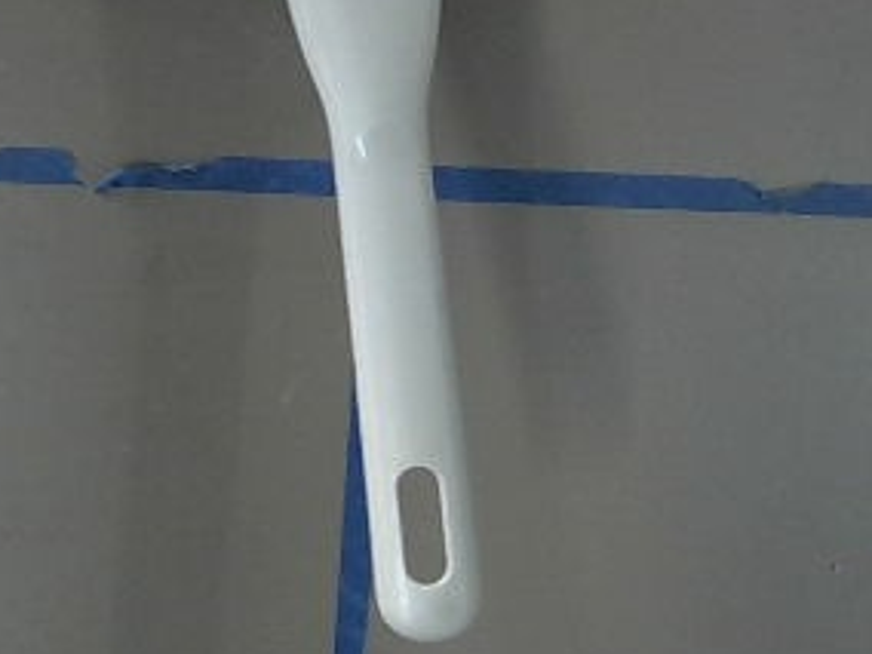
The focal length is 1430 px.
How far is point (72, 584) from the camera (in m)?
0.422
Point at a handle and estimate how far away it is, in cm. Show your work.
Location: (394, 280)
Endpoints: (383, 124), (432, 641)
Apparent size = √((432 - 383)² + (641 - 124)²) = 519 px
True size ≈ 12.2 cm
Distance = focal length · true size / apparent size = 1430 · 12.2 / 519 = 33.6 cm
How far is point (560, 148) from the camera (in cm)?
39.6
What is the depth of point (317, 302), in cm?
40.4
